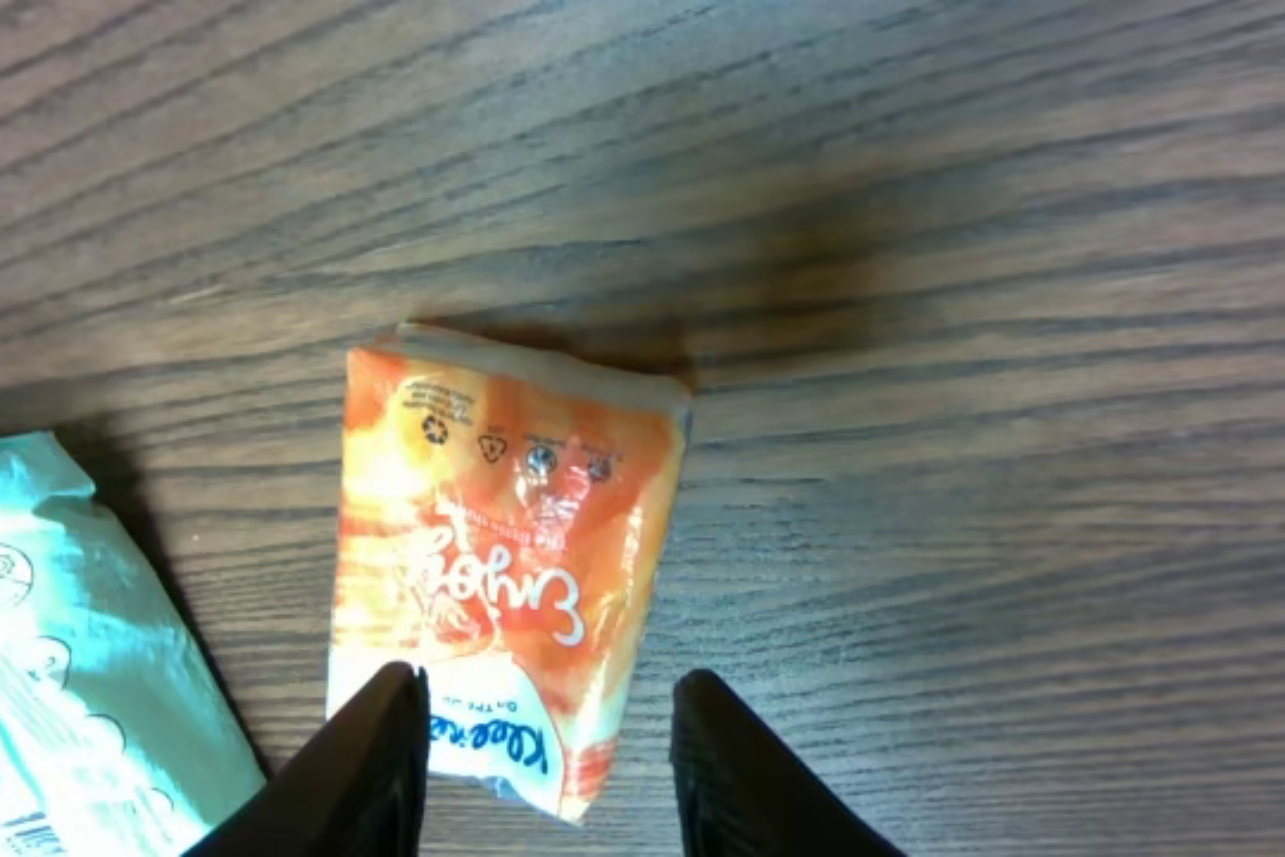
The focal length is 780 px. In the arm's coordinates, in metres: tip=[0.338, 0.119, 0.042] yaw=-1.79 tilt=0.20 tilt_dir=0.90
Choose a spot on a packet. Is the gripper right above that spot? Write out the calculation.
Packet: at (512, 443)
Where the gripper would land: (584, 607)
Gap right in the picture ≈ -0.011 m
Gap up in the picture ≈ 0.025 m
Picture right, in the arm's axes = (cos(yaw), sin(yaw)) = (cos(-1.79), sin(-1.79)) = (-0.217, -0.976)
Picture up, in the arm's axes = (-sin(yaw), cos(yaw)) = (0.976, -0.217)
Move = gap right * picture right + gap up * picture up = -0.011 * (-0.217, -0.976) + 0.025 * (0.976, -0.217) = (0.027, 0.005) m
New position = tip + move = (0.338, 0.119) + (0.027, 0.005) = (0.365, 0.124) m
Length of the move = sqrt(0.027^2 + 0.005^2) = 0.027 m
Lined up (within 0.02 m)? 0.027 >= 0.02, so no
